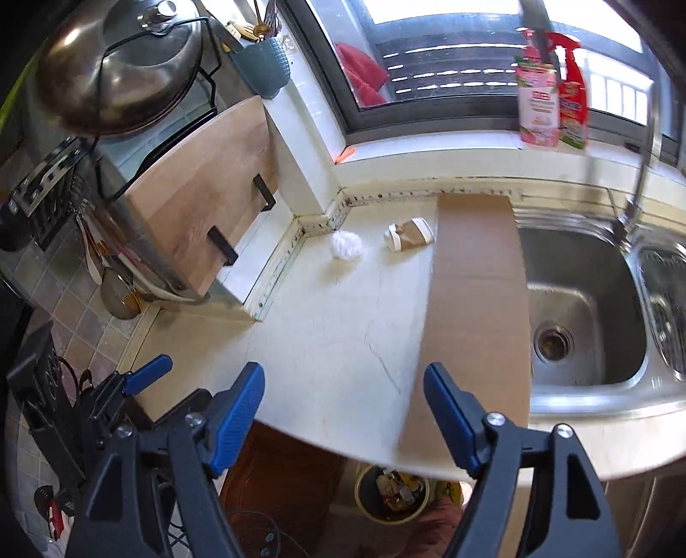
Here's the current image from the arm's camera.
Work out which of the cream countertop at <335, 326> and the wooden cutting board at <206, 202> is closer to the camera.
The wooden cutting board

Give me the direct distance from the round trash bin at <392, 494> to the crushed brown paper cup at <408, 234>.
~0.867 m

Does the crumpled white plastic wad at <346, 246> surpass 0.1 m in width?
Nope

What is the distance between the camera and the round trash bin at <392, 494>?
~0.733 m

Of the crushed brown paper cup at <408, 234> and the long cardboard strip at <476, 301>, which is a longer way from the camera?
The crushed brown paper cup

